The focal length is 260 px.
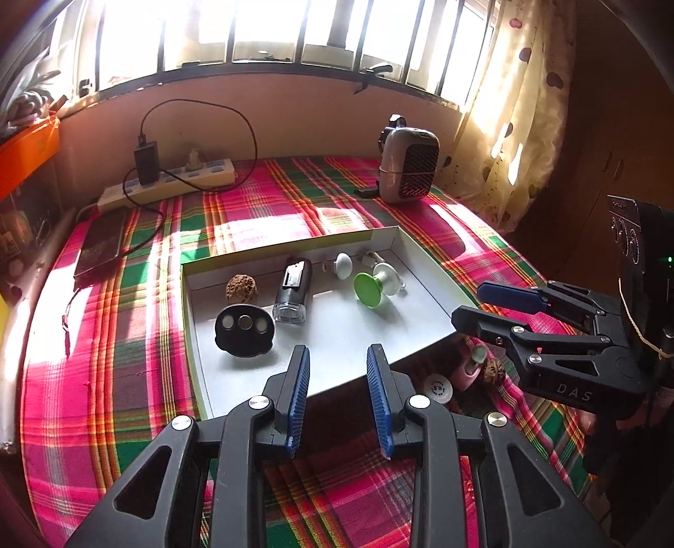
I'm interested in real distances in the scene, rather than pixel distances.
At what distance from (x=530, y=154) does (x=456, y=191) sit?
32.3 cm

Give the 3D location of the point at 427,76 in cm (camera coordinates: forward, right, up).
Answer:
(55.0, 27.0, 62.7)

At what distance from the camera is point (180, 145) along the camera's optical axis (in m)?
0.39

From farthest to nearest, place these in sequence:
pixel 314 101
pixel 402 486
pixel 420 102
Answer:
pixel 420 102 → pixel 314 101 → pixel 402 486

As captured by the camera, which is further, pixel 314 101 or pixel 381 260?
pixel 314 101

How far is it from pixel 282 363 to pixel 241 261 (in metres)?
0.10

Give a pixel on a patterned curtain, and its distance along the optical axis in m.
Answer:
(518,105), 0.484 m

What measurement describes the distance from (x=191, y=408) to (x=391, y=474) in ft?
0.49

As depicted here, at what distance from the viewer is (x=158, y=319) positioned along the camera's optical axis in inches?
7.82

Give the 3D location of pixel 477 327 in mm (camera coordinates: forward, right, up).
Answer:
(147, 89, -26)

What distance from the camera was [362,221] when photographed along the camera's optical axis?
364 millimetres

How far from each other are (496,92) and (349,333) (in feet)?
2.71

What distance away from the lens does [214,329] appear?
20.2 cm

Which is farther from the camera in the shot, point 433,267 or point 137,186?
point 137,186

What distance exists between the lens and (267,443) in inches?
2.57

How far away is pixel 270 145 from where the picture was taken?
0.49 metres

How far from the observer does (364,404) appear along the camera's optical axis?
18.1 cm

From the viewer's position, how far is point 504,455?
4.8 cm
